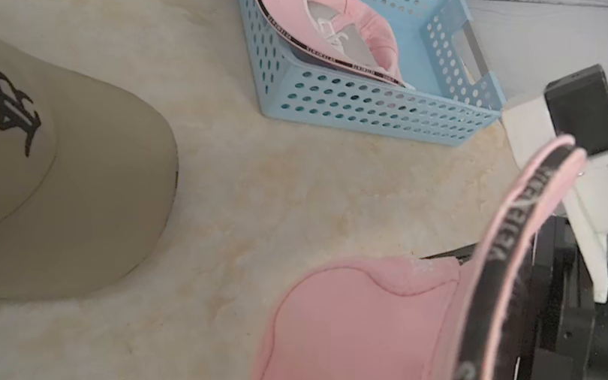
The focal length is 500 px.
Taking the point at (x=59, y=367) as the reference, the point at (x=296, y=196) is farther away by 0.135 m.
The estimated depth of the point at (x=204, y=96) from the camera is 0.485 m.
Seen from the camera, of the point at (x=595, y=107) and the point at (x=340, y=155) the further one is the point at (x=340, y=155).
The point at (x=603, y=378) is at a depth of 0.194 m.
